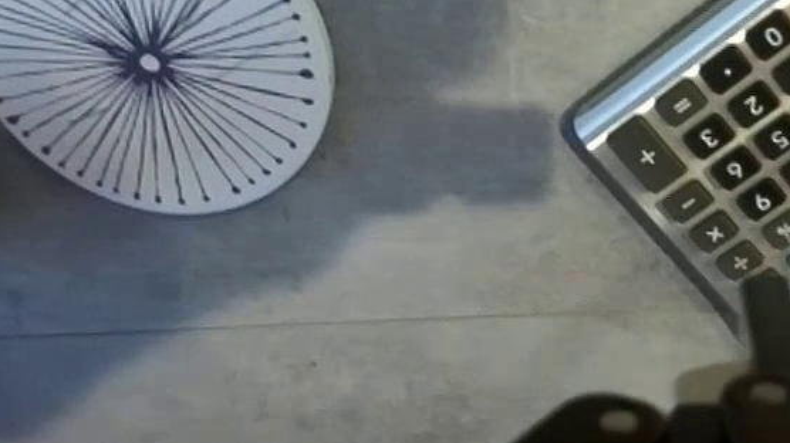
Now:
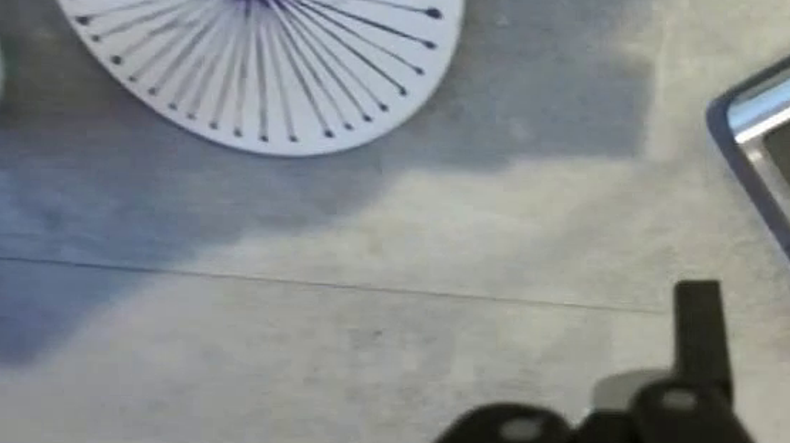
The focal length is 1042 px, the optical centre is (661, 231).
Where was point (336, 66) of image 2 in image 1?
[231, 129]
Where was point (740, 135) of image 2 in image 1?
[590, 143]
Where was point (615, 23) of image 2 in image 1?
[465, 61]
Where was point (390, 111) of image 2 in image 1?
[284, 163]
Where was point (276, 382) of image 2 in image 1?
[232, 421]
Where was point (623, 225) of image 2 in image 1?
[509, 237]
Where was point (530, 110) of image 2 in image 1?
[408, 146]
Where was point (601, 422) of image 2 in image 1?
on the gripper
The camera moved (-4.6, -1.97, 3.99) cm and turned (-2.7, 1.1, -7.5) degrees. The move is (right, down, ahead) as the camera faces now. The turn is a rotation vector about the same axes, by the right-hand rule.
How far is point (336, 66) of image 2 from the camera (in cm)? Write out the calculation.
In image 1: (231, 129)
Lens distortion: small
Corrected for the turn = (231, 129) rotated by (2.7, -1.1, 7.5) degrees = (225, 21)
Parallax in x = 225 - 336 = -111 px
Pixels from centre = 225 - 661 = -436 px
Depth = (focal length * move right - pixels from centre * move ahead) / parallax = (1042 * (-4.6) - (-436) * 3.99) / (-111) = (-4793.2 - (-1739.64)) / (-111) = -3053.56 / (-111) = 27.5 cm
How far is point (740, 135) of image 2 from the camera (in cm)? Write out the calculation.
In image 1: (590, 143)
Lens distortion: small
Corrected for the turn = (590, 143) rotated by (2.7, -1.1, 7.5) degrees = (585, 83)
Parallax in x = 585 - 740 = -155 px
Pixels from centre = 585 - 661 = -76 px
Depth = (focal length * move right - pixels from centre * move ahead) / parallax = (1042 * (-4.6) - (-76) * 3.99) / (-155) = (-4793.2 - (-303.24)) / (-155) = -4489.96 / (-155) = 29.0 cm
